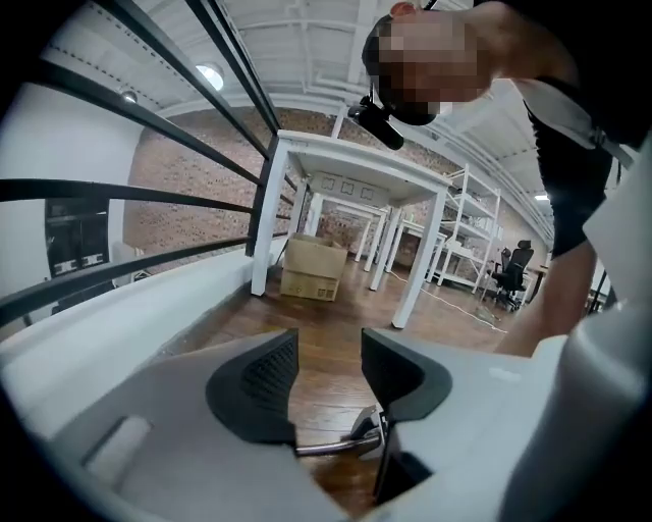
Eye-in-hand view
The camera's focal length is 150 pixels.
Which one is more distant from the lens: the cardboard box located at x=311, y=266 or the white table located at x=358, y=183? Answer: white table
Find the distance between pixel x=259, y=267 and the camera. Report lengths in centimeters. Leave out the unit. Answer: 65.3
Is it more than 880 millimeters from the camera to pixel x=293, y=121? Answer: yes
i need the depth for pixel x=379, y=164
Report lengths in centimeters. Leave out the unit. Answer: 55.2
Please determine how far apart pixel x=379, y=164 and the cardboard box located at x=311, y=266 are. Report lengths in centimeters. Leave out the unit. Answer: 54.0
